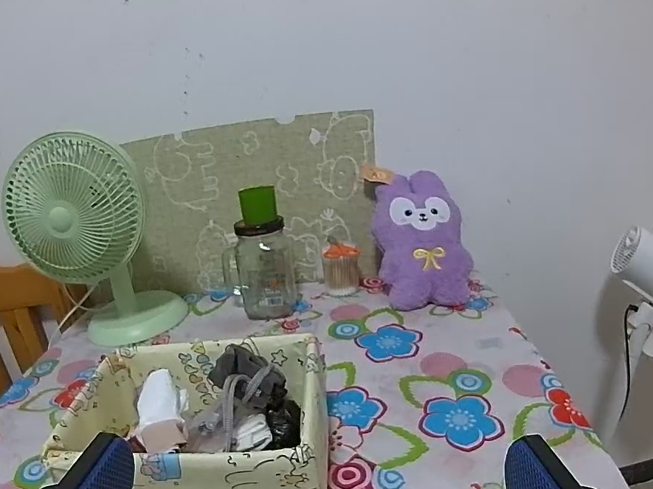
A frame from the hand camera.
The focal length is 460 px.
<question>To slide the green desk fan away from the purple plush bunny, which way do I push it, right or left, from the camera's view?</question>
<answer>Left</answer>
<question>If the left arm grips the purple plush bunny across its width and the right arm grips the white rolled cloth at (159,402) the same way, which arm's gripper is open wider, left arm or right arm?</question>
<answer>Left arm</answer>
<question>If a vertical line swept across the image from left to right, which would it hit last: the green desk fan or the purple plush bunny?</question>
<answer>The purple plush bunny</answer>
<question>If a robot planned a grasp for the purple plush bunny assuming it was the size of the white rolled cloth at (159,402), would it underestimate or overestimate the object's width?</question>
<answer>Underestimate</answer>
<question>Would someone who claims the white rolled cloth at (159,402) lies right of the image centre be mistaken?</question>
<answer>Yes</answer>
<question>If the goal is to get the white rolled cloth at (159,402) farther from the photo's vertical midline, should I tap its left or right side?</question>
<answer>Right</answer>
